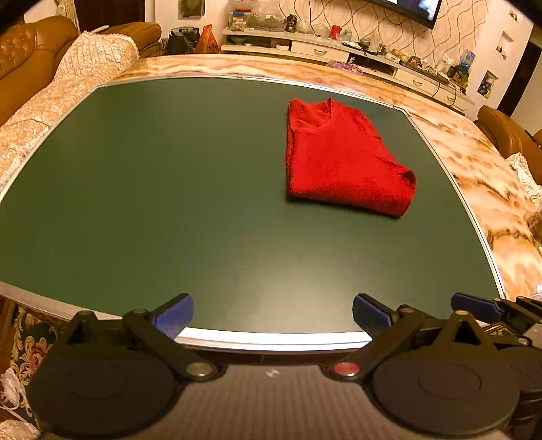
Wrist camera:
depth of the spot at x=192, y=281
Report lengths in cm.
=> 23 cm
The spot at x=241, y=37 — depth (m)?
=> 1.54 m
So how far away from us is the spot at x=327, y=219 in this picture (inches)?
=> 12 in
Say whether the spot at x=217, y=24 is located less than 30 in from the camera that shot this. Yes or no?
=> no
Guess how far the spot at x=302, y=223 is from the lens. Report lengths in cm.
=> 29 cm
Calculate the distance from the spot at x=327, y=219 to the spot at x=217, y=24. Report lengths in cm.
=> 216 cm
